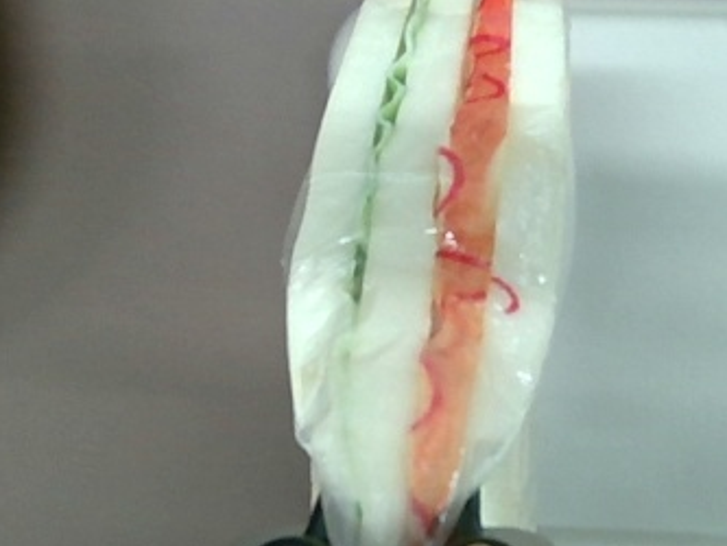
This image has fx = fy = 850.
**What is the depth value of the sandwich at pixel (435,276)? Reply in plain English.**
From the viewpoint of this photo, the sandwich at pixel (435,276) is 0.145 meters away.

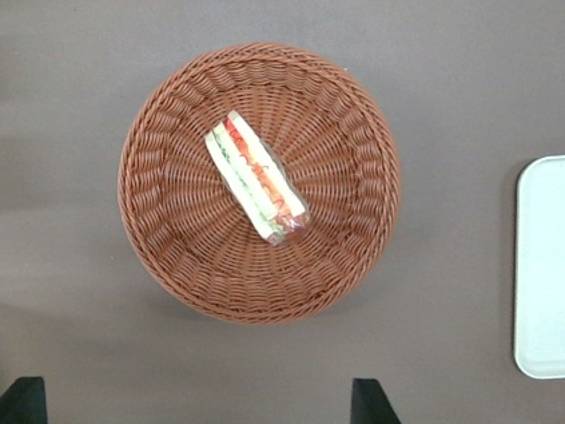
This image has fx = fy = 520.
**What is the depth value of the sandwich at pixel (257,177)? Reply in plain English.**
From the viewpoint of this photo, the sandwich at pixel (257,177) is 0.492 meters away.

